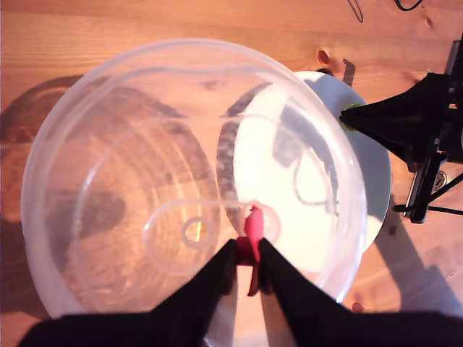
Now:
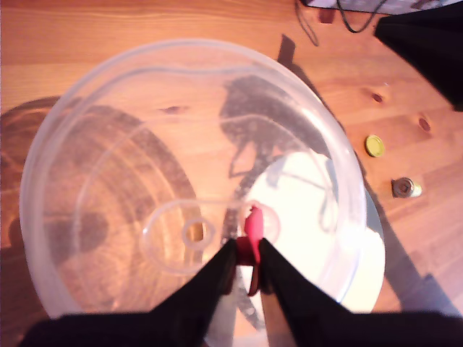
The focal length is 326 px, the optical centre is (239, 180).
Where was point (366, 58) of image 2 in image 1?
[411, 41]
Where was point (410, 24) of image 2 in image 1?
out of view
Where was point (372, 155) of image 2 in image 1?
hidden
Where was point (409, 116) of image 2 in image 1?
hidden
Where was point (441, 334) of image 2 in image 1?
on the gripper
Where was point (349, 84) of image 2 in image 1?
[390, 66]
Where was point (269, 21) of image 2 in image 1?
out of view
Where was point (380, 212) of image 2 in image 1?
hidden
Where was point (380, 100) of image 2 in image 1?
hidden
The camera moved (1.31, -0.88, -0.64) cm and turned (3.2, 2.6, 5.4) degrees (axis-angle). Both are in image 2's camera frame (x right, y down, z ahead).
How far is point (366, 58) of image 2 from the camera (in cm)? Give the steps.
Match in image 1: (411, 41)
Lens distortion: small
With the camera's turn undone = (411, 41) rotated by (-3.2, -2.6, -5.4) degrees = (377, 51)
Shift in x = 377 - 366 = 11 px
Pixels from centre = 377 - 239 = 138 px
Depth = (focal length * move right - pixels from centre * move ahead) / shift = (326 * 1.31 - 138 * (-0.64)) / 11 = (427.06 - (-88.32)) / 11 = 515.38 / 11 = 46.9 cm
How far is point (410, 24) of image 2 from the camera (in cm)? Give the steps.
Match in image 1: out of view, so can't triangulate
Depth by eye: about 22.9 cm
